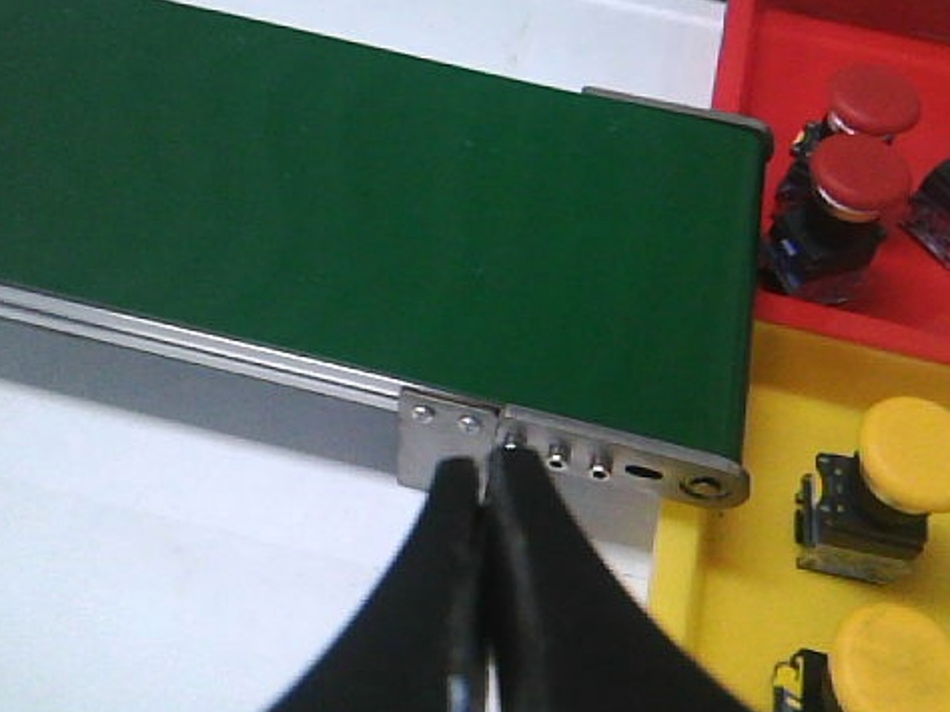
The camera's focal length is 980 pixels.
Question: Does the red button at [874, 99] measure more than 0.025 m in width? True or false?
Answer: True

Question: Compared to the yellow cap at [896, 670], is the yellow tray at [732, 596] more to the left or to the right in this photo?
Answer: Left

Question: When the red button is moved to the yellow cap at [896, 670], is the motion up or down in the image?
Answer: Down

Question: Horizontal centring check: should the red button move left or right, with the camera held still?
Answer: Left

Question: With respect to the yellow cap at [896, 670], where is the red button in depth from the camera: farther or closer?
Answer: Farther

